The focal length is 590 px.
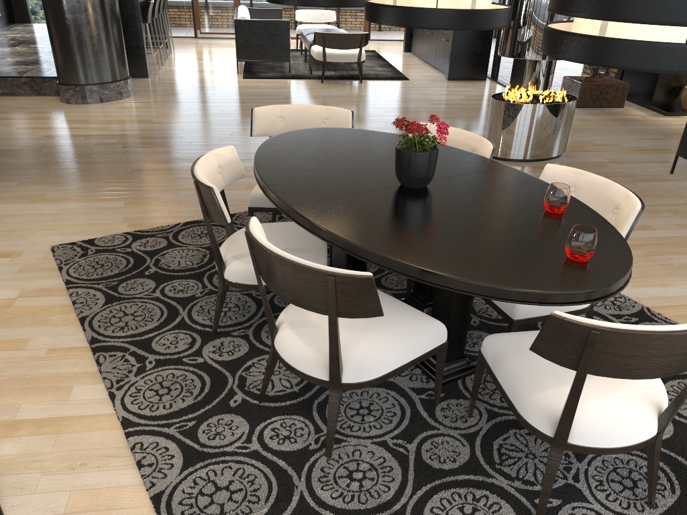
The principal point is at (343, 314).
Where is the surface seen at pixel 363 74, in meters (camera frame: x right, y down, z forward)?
(0.32, -3.74, 9.23)

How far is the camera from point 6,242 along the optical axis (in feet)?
12.3

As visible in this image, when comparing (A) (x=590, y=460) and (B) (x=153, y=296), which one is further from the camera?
(B) (x=153, y=296)

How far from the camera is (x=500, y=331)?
300 cm

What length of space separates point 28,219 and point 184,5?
9894 millimetres

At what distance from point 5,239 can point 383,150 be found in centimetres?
250

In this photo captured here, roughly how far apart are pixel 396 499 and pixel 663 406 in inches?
37.0

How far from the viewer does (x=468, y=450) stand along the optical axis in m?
2.27

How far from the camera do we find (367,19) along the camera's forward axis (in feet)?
7.12

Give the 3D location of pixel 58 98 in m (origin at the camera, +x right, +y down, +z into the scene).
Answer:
(-3.49, -2.64, 7.24)

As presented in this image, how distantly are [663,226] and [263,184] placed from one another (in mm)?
3180

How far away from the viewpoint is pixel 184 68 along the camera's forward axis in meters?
9.30

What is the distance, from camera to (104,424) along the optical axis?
236cm

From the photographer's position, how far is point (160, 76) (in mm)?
8622

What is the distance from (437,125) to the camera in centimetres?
246

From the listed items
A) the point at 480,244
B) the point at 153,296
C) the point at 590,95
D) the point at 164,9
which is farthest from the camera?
the point at 164,9

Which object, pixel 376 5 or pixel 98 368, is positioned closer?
pixel 376 5

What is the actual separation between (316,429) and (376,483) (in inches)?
13.7

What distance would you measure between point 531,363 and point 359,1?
1822mm

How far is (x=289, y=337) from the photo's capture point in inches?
87.4

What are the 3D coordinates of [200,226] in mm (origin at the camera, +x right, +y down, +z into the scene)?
(-963, -589, 4000)

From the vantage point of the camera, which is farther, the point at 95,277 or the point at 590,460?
the point at 95,277

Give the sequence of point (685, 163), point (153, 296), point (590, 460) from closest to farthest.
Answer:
1. point (590, 460)
2. point (153, 296)
3. point (685, 163)
